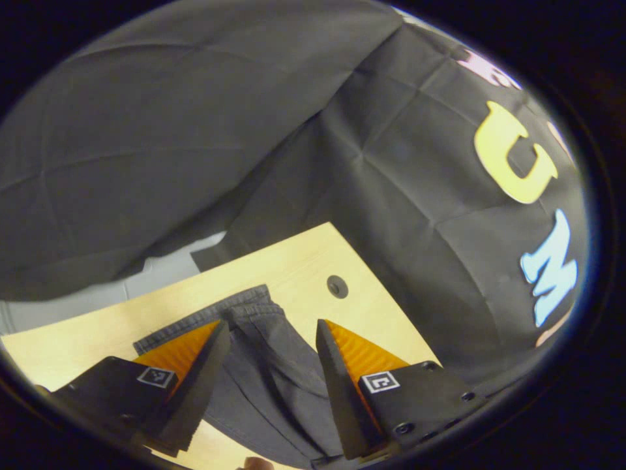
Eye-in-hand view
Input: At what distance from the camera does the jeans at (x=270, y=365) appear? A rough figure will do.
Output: Roughly 0.27 metres
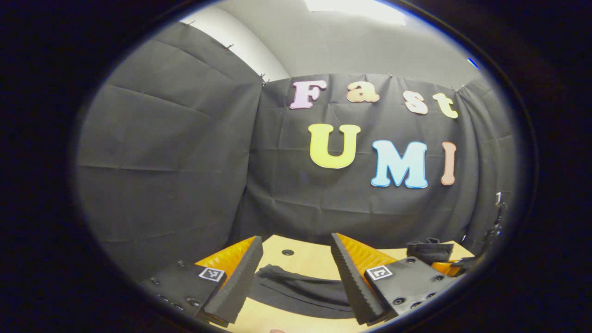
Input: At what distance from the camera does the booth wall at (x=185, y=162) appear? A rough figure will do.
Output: Roughly 0.84 metres
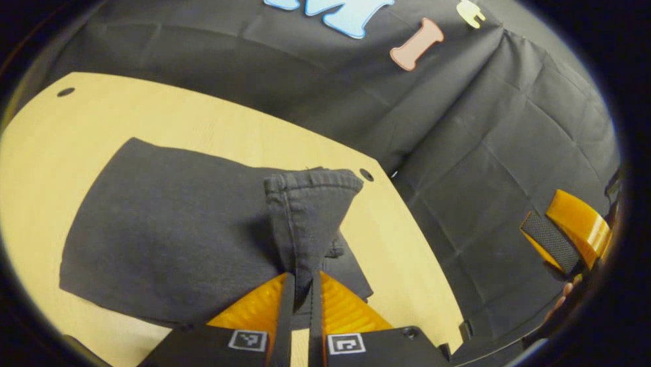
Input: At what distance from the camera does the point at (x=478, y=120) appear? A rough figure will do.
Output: Roughly 0.64 metres
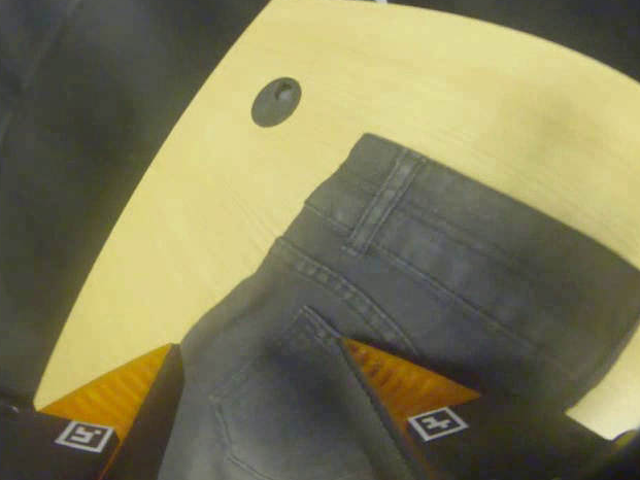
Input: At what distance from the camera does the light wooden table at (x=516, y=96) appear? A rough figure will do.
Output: Roughly 0.17 metres
